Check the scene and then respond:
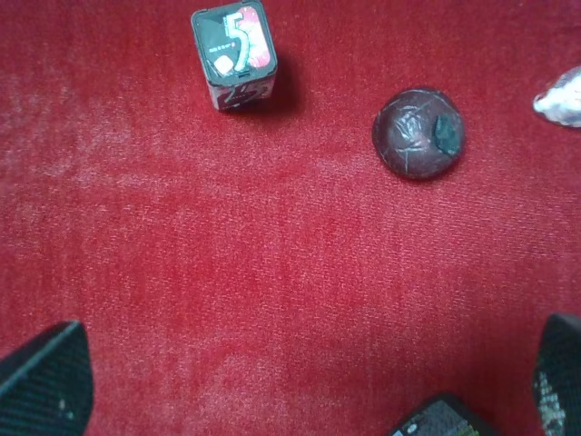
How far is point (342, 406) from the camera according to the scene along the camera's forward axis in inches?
15.55

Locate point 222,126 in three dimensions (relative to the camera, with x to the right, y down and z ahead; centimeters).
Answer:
(-5.1, -6.6, 38.6)

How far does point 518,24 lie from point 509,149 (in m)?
0.092

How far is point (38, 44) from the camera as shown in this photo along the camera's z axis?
375 millimetres

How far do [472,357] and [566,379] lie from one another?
311 mm

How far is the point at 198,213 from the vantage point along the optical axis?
1.261ft

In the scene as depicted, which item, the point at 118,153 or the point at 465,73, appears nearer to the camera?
the point at 118,153

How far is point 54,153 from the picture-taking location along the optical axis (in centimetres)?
37.5

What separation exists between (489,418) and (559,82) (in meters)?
0.244

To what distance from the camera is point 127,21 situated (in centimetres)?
38.1

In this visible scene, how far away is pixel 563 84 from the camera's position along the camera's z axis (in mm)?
373

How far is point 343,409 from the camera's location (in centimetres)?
39.5

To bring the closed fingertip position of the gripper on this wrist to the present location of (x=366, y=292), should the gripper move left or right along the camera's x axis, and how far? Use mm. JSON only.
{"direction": "right", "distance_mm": 48}

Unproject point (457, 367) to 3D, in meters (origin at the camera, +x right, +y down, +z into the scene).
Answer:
(0.118, 0.106, 0.404)

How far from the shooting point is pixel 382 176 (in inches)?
15.67

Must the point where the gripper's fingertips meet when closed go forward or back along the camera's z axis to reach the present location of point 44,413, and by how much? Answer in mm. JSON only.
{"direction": "back", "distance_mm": 20}

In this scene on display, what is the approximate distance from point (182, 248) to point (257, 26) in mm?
158

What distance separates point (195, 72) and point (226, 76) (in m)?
0.086

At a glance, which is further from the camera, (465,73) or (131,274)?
(465,73)

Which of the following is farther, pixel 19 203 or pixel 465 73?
pixel 465 73

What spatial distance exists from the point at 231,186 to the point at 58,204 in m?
0.116

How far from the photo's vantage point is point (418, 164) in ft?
1.166

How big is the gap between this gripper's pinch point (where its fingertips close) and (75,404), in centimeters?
5.0

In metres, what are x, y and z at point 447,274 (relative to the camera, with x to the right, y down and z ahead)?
(0.111, 0.039, 0.403)

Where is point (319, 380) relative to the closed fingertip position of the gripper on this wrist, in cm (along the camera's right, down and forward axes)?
(1.4, 8.3, 26.9)
